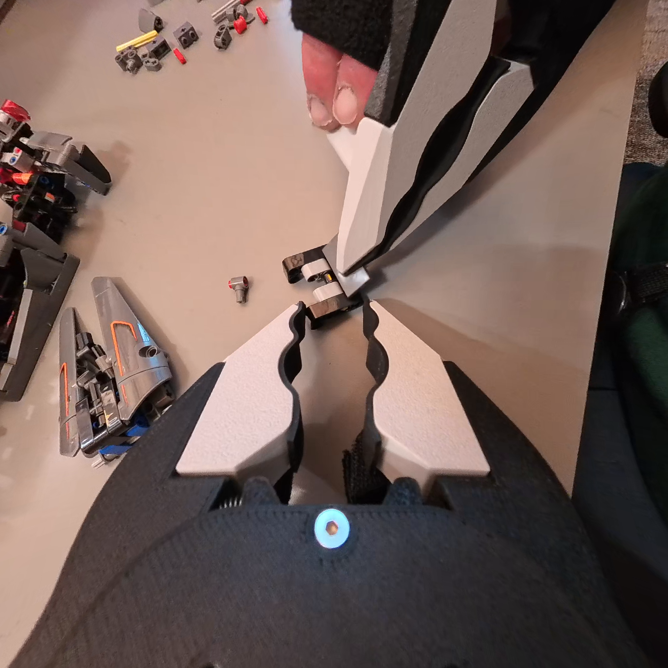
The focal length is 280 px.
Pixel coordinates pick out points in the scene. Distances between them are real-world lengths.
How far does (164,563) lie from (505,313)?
15.5 centimetres

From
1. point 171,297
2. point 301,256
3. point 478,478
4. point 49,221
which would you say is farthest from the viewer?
point 49,221

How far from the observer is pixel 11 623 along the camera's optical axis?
5.82 inches

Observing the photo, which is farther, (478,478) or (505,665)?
(478,478)

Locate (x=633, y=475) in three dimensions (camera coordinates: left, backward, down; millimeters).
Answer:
(-166, -155, 79)

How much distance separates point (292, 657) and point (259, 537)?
0.015m

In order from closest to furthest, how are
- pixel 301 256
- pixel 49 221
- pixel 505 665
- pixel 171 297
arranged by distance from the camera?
pixel 505 665, pixel 301 256, pixel 171 297, pixel 49 221

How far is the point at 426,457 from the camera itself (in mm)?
64

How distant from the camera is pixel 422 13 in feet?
0.235

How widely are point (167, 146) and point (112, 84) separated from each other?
0.337 feet

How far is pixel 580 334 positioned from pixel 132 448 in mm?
178

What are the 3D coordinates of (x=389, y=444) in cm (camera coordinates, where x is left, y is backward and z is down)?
(-1.3, -6.8, 2.7)

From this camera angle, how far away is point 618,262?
148 millimetres

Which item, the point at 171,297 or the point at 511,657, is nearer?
the point at 511,657

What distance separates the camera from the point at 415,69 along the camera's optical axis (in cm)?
8.1

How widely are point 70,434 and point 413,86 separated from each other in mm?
212

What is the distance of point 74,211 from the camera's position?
19.4 centimetres

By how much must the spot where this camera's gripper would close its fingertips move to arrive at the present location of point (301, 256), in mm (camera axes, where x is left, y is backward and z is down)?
(18, -2, -27)

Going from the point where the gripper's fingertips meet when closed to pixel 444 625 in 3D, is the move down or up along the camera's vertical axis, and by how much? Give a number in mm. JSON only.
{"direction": "down", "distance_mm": 56}

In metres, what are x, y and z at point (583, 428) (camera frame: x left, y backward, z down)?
(-0.150, -0.169, 0.057)

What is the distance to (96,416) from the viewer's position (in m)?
0.146

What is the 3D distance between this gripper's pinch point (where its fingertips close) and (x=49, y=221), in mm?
220

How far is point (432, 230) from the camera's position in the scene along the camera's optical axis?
15.7 centimetres

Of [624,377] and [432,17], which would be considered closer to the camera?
[432,17]

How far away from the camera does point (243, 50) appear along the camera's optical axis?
221 mm

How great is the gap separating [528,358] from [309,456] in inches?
4.57

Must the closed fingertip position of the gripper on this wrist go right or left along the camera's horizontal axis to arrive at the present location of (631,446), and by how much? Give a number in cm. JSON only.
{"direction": "right", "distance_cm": 16.9}
